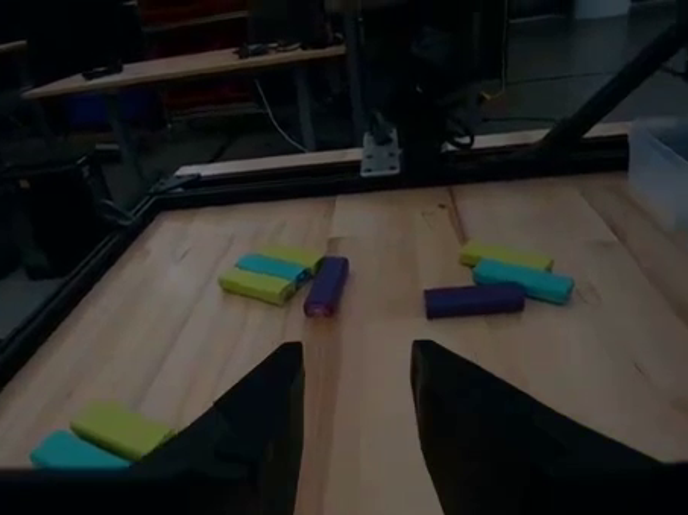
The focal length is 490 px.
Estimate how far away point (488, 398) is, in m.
0.076
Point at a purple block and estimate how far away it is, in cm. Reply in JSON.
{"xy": [322, 298], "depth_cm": 41.9}
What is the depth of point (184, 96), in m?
3.564
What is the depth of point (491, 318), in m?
0.386
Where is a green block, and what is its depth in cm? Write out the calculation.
Pixel: (114, 427)
Edge pixels: (111, 451), (129, 412)
Size in the image = sqrt((129 - 111)^2 + (451 - 412)^2) = 43 px
Real size ≈ 2.7 cm
Distance from the camera = focal length * real size / size in the image = 490 * 2.7 / 43 = 30.8 cm
